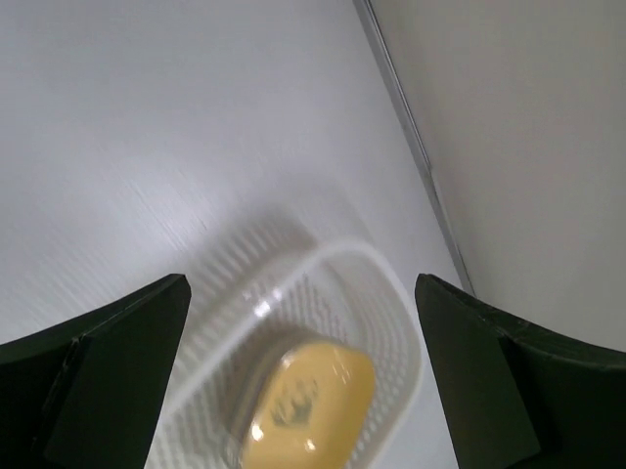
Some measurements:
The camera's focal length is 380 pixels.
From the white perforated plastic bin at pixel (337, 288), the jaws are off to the left as seen in the photo.
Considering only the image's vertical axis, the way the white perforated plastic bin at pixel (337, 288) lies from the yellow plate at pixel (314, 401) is up.
